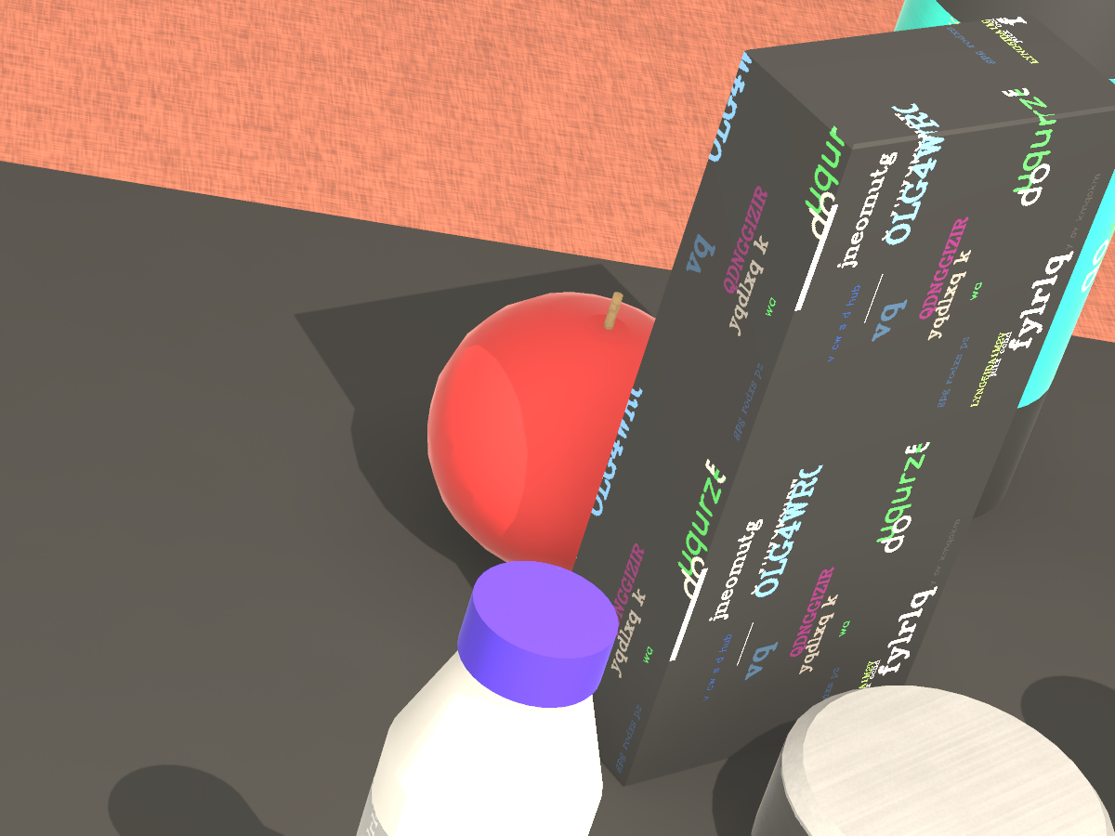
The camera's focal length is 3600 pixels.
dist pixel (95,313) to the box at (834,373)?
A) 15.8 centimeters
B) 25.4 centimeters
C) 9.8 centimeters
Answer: B)
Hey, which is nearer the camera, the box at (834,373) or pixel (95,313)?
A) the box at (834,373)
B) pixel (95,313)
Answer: A)
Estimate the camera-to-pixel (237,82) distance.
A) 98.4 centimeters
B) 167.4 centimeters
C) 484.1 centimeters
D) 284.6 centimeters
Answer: D)
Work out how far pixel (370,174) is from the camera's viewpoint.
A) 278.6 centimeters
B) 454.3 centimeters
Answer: A)
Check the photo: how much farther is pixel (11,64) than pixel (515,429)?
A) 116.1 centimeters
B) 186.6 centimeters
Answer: B)
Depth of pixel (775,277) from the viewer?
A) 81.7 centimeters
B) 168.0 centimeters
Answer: A)
